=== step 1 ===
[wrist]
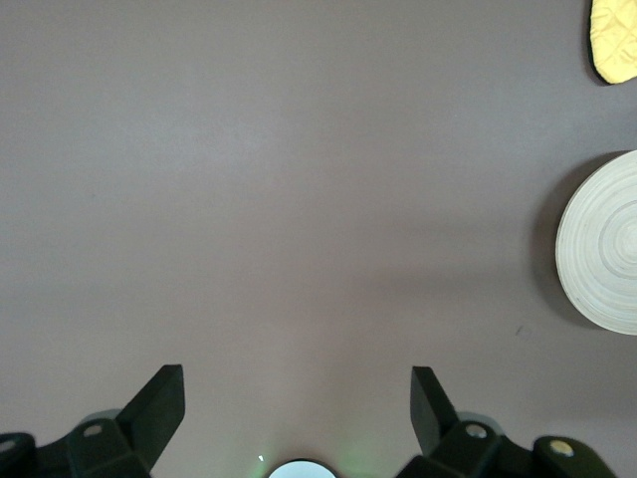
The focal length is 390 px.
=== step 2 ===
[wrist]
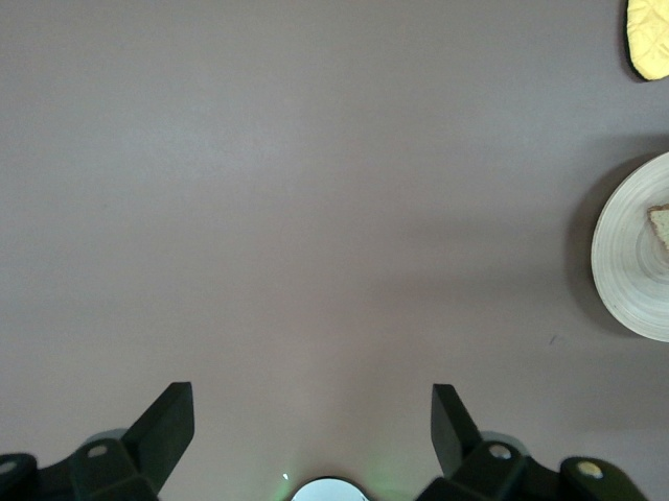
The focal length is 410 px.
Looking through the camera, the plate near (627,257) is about 24.4 inches away.
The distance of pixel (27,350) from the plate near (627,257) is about 38.7 inches.
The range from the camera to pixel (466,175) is 24.3 inches.
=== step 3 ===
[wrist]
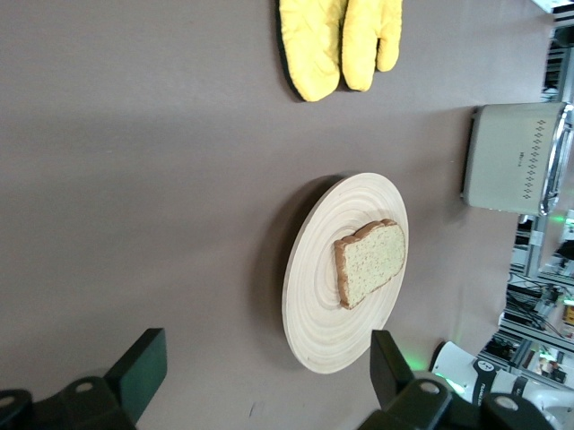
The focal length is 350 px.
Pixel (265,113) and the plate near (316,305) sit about 10.7 inches from each other.
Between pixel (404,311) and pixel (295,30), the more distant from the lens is pixel (404,311).
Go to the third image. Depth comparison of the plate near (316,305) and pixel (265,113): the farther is the plate near (316,305).
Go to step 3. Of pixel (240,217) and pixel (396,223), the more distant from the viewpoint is pixel (396,223).
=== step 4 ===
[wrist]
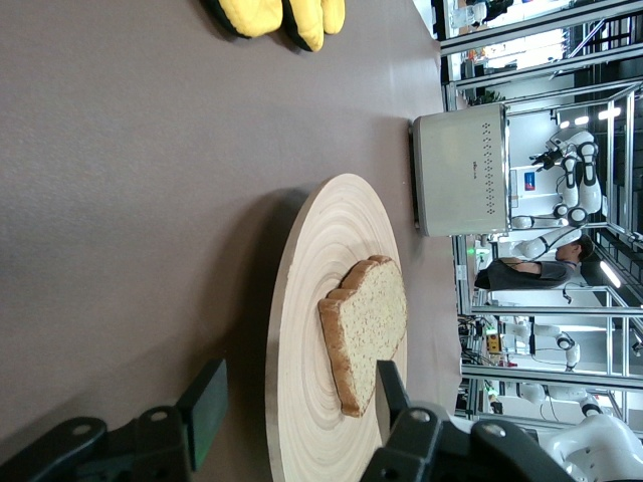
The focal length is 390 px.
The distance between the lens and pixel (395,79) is 27.2 inches.
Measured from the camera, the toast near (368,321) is 14.3 inches away.
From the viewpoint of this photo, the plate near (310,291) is 11.8 inches away.
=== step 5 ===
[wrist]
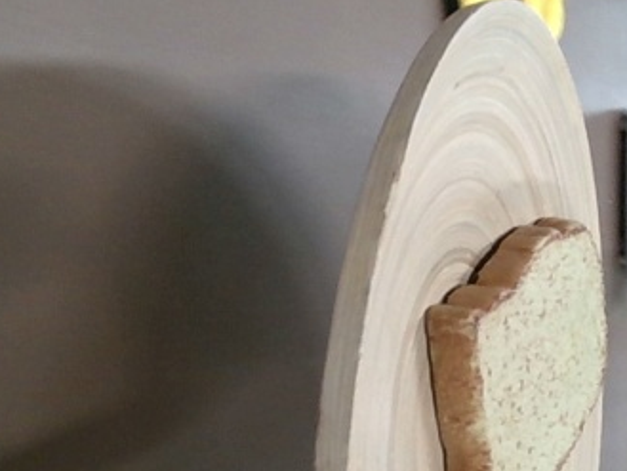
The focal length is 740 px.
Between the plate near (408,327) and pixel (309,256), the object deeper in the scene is pixel (309,256).
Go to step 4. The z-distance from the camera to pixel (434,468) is 4.0 inches.
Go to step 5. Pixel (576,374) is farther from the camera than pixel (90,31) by 2.2 inches.
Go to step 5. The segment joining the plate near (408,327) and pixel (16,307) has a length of 4.7 inches.
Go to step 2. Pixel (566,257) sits 25.2 inches from the camera.
